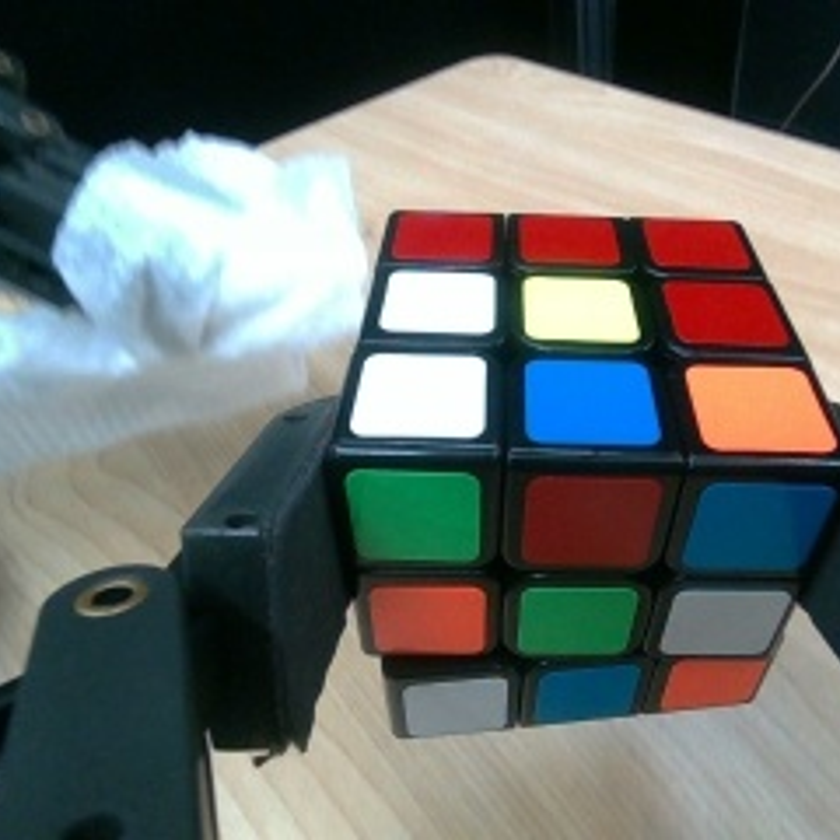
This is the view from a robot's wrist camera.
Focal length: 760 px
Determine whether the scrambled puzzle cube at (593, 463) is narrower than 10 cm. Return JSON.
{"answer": true}

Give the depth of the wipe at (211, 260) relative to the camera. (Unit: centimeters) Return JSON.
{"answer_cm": 13.9}

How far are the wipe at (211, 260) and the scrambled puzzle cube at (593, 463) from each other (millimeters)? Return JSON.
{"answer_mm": 97}

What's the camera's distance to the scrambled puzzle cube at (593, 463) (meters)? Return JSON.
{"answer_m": 0.072}

